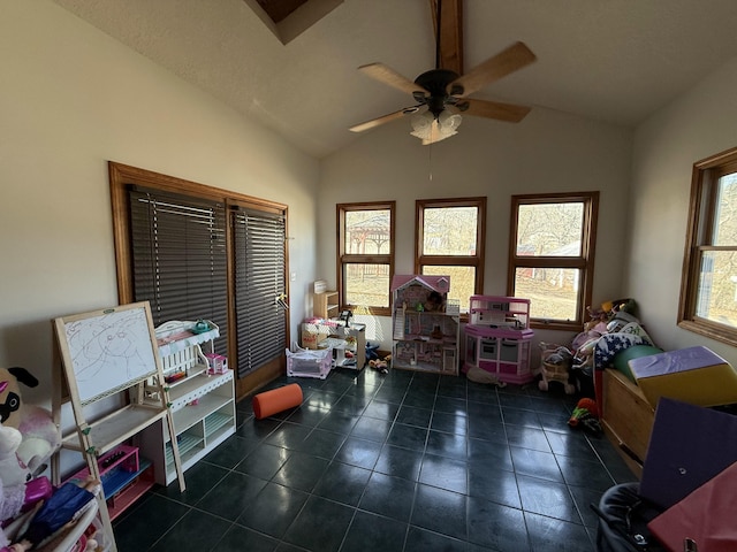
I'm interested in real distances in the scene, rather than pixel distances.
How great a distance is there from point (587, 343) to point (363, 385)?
236 centimetres

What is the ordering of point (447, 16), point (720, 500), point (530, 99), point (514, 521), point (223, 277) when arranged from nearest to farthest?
point (720, 500)
point (514, 521)
point (447, 16)
point (223, 277)
point (530, 99)

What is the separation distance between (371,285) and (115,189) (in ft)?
9.83

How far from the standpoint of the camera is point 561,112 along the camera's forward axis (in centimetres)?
339

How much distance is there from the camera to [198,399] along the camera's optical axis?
249 cm

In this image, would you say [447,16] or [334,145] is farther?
[334,145]

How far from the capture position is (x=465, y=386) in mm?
3383

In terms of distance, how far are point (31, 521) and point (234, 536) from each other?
0.88 m

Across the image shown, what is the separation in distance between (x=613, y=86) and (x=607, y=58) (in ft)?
1.54

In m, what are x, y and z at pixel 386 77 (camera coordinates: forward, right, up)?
(1.82, 0.11, 1.19)

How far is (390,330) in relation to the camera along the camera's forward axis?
4.24 meters

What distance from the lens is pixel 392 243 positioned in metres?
4.12

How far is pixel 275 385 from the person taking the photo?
11.1 ft

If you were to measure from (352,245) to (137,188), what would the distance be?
269 centimetres

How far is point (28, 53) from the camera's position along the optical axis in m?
1.50

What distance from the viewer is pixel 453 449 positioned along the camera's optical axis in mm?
2324

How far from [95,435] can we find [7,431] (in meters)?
0.64

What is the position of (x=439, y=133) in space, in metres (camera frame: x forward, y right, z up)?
(2.07, 0.48, 0.97)

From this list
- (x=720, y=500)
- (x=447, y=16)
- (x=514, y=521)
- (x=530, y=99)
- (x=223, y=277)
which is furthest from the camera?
(x=530, y=99)

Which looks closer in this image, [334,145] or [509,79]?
[509,79]

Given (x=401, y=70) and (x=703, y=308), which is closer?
(x=703, y=308)

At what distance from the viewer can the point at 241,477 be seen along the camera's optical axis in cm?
201

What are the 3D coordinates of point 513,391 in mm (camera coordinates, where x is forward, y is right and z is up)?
(3291, 1568, -1256)
